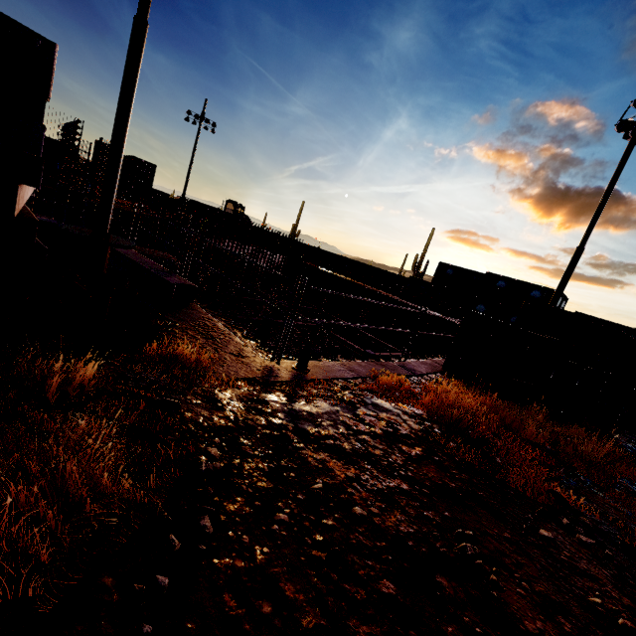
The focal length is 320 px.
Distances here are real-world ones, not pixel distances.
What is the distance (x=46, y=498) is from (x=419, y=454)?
336 centimetres

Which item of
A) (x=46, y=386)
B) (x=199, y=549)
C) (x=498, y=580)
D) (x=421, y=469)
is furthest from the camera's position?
(x=421, y=469)

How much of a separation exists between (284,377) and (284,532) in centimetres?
247

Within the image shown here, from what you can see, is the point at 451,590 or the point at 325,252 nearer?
the point at 451,590

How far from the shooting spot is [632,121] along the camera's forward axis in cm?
1254

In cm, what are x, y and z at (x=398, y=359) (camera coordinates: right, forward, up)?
(202, 794, -103)

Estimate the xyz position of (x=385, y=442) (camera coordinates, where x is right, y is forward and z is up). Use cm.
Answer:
(78, 369, -145)

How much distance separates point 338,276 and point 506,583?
3416 centimetres

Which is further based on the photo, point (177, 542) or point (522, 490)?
point (522, 490)

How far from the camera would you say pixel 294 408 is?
146 inches

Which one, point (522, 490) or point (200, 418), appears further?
point (522, 490)

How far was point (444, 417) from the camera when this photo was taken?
441 cm

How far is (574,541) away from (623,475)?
3446 millimetres

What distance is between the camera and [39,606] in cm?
133

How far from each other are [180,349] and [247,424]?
1.52m

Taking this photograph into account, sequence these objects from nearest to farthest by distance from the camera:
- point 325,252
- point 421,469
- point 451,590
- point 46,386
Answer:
point 451,590
point 46,386
point 421,469
point 325,252

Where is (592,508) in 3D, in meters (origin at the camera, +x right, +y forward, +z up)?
(3.14, 3.63, -2.18)

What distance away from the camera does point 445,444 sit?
13.4 ft

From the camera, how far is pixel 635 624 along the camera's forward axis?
2.40 meters

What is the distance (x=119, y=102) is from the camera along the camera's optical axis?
26.8ft

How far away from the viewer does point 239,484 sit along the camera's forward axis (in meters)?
2.39

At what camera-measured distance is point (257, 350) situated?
531 centimetres

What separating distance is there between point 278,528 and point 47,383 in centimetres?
213
